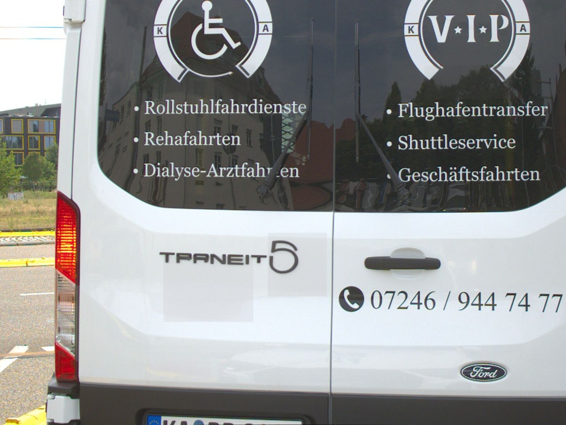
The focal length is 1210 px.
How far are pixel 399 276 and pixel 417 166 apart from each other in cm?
34

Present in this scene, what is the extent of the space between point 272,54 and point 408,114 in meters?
0.48

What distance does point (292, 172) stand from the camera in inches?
151

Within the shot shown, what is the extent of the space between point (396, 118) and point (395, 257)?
0.43 meters

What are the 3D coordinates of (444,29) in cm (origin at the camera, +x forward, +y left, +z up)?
(383, -51, 57)

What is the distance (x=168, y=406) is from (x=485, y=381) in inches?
39.3

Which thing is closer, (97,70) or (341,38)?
(341,38)

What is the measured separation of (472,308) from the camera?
3.76m

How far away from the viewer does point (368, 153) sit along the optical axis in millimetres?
3833

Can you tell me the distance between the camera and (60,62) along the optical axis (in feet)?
13.1

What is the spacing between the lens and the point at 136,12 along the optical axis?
4.00m

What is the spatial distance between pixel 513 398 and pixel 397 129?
898mm

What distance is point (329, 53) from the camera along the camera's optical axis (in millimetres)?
3844

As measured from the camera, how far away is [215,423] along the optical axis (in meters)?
3.86

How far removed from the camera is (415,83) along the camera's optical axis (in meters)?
3.75

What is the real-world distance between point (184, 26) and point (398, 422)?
1425mm

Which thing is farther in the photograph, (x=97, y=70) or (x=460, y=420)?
(x=97, y=70)

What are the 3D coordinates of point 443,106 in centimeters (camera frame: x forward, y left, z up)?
(385, -51, 33)

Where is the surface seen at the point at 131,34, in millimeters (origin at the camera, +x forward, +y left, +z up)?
(3921, 492, 573)

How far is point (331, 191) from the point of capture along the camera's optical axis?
3.80m
